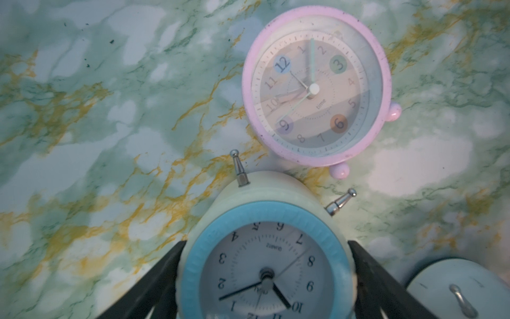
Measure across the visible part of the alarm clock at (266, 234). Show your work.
Physical span ≈ 6.7 cm
Edge pixels: (188, 234), (341, 234)
Apparent span = 341 − 188 = 153 px
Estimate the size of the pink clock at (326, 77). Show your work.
Physical span ≈ 8.5 cm
Edge pixels: (267, 146), (369, 29)
Apparent span = √((369 − 267)² + (146 − 29)²) = 155 px
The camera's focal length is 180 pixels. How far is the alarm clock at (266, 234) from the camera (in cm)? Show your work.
Distance from the camera = focal length × physical span ÷ apparent span = 180 × 6.7 ÷ 153 = 7.9 cm
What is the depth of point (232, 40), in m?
0.130
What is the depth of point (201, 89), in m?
0.129
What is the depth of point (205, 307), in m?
0.078
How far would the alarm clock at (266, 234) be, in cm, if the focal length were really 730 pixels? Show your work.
Distance from the camera = focal length × physical span ÷ apparent span = 730 × 6.7 ÷ 153 = 32.0 cm
